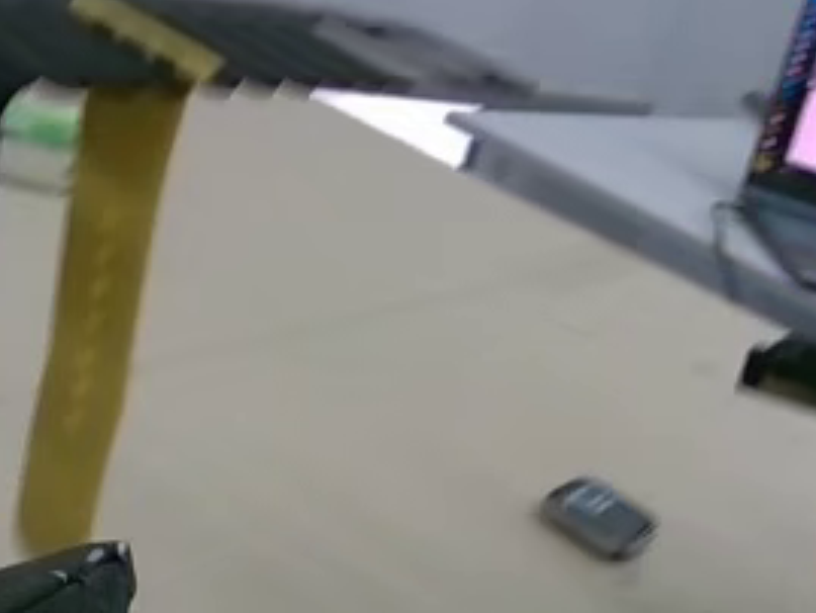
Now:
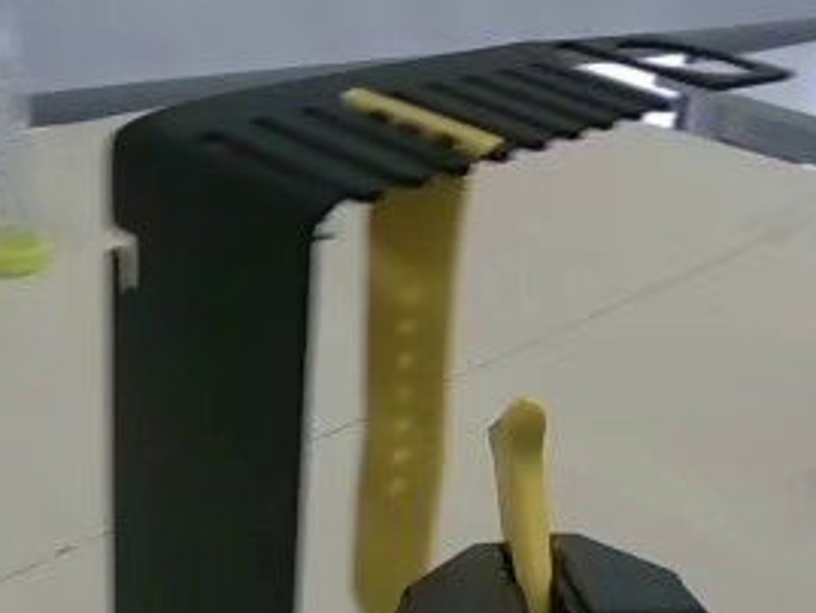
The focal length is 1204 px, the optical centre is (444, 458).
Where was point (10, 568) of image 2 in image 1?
out of view
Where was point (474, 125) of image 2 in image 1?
[200, 42]
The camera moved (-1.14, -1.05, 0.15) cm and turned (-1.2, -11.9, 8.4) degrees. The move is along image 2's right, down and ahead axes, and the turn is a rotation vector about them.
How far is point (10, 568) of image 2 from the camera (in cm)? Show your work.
In image 1: out of view, so can't triangulate
Depth by eye: about 36.4 cm
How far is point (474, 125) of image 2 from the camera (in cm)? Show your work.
In image 1: (200, 42)
Lens distortion: small
With the camera's turn undone = (200, 42) rotated by (1.2, 11.9, -8.4) degrees = (393, 46)
Shift in x = 393 - 474 = -81 px
Pixels from centre = 393 - 444 = -51 px
Depth = (focal length * move right - pixels from centre * move ahead) / shift = (1204 * (-1.14) - (-51) * 0.15) / (-81) = (-1372.56 - (-7.65)) / (-81) = -1364.91 / (-81) = 16.9 cm
